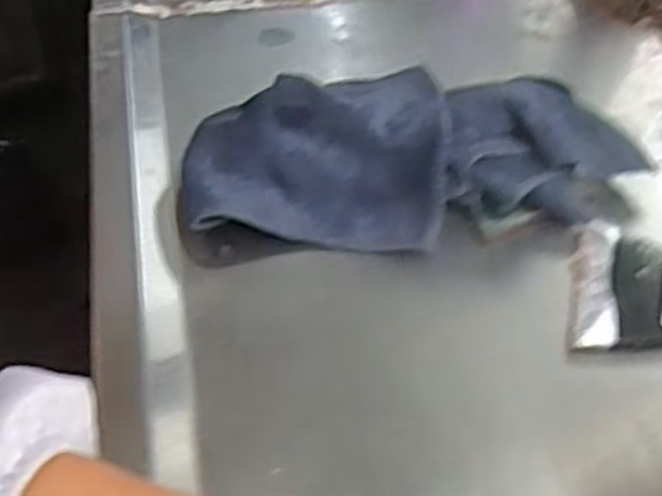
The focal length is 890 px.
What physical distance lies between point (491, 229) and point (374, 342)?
3.95 inches

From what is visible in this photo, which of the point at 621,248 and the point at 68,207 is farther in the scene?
the point at 68,207

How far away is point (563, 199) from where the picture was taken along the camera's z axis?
1.645 ft

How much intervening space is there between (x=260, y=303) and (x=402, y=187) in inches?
3.95

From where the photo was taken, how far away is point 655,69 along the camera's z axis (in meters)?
0.608

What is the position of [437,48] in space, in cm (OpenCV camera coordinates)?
(7.7, -14.4, 64.3)

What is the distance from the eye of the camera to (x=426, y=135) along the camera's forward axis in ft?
1.596

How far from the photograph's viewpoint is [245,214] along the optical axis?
19.24 inches

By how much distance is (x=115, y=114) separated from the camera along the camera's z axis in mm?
575

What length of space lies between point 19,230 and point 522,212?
2.670ft

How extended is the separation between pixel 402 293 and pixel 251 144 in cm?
12.1

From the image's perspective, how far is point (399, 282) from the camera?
47.3 centimetres

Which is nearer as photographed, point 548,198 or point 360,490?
point 360,490

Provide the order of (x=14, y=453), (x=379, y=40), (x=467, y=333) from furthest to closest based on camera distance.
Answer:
1. (x=379, y=40)
2. (x=467, y=333)
3. (x=14, y=453)

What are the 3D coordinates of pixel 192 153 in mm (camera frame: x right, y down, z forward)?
(-79, -54, 509)

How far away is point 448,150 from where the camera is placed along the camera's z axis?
483 mm

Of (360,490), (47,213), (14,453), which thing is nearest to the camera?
(14,453)

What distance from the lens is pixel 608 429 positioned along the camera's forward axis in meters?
0.411

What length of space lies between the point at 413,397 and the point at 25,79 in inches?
53.42

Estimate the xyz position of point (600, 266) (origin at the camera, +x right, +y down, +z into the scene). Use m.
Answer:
(0.142, 0.010, 0.469)

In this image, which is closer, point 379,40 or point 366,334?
point 366,334

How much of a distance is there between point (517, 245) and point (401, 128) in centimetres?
9.1

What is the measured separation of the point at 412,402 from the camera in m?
0.421
